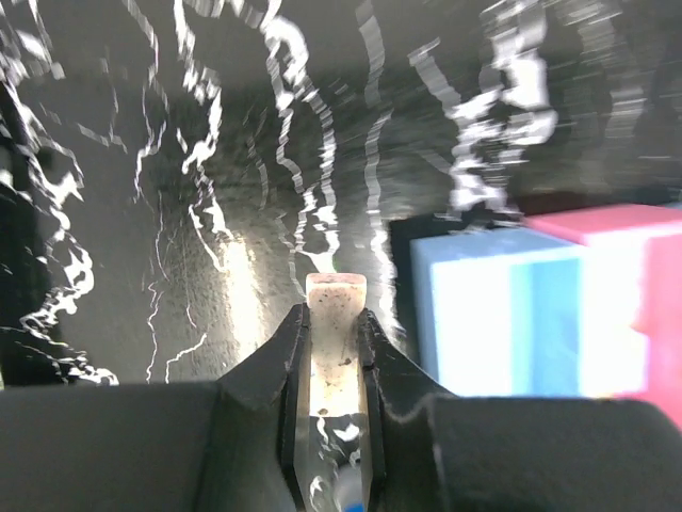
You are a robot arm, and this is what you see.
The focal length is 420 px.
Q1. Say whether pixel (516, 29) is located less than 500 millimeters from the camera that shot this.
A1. Yes.

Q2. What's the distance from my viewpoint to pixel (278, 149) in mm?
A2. 243 millimeters.

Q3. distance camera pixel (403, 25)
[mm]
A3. 232 millimeters.

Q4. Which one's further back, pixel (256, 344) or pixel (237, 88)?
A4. Pixel (256, 344).

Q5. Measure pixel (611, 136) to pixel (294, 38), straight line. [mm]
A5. 199 millimeters.

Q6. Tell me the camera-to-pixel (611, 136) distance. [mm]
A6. 253 millimeters.

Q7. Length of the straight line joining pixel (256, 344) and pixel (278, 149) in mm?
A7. 124 millimeters.

